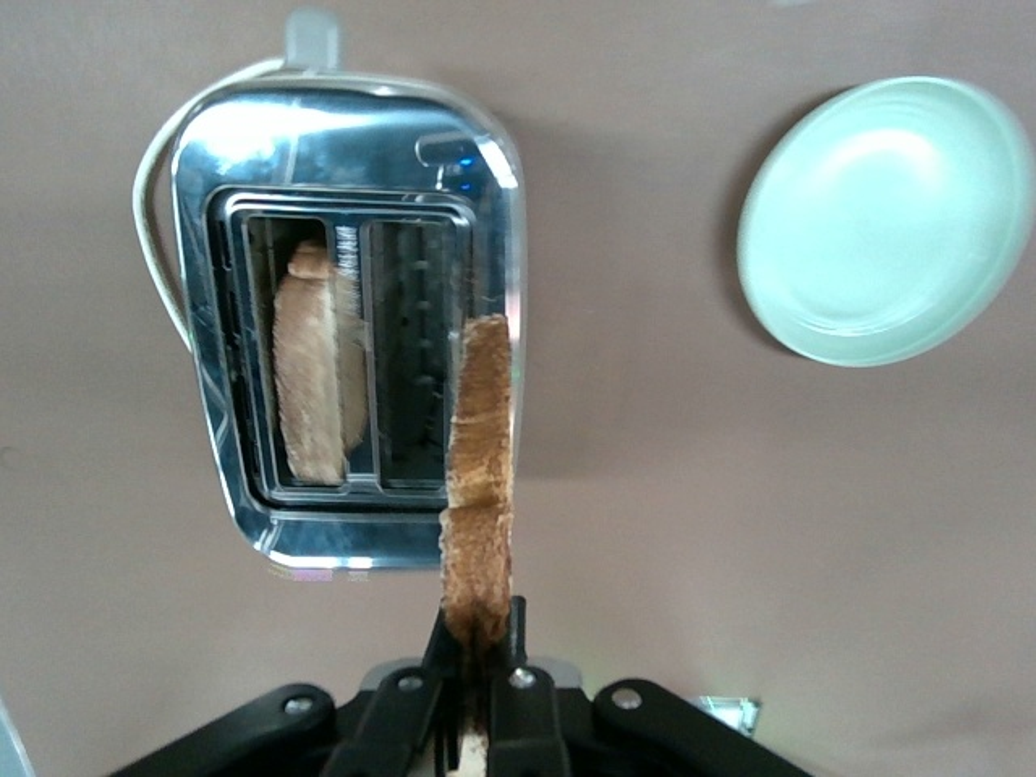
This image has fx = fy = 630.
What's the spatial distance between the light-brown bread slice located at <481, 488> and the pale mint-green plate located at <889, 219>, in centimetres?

43.9cm

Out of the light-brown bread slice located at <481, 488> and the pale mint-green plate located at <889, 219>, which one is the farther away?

the pale mint-green plate

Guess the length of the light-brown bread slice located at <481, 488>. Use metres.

0.084m

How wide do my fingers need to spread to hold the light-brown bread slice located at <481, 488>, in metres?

0.015m

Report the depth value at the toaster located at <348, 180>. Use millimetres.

259mm

